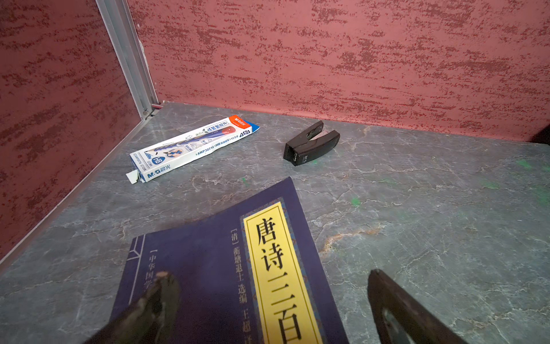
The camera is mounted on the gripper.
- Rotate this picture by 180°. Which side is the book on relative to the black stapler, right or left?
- right
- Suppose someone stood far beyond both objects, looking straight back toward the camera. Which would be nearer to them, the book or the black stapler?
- the black stapler
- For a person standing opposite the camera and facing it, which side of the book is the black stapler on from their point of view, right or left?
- left
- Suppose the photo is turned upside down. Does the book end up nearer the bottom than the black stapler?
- no
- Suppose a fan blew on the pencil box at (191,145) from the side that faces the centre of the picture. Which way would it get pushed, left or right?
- left
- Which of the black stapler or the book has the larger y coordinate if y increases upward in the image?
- the black stapler
